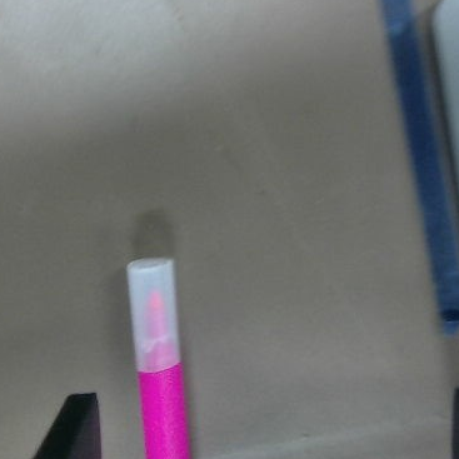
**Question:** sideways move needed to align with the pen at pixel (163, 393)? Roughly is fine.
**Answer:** Left by 35 mm

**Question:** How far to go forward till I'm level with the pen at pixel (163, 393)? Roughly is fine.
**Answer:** 39 mm

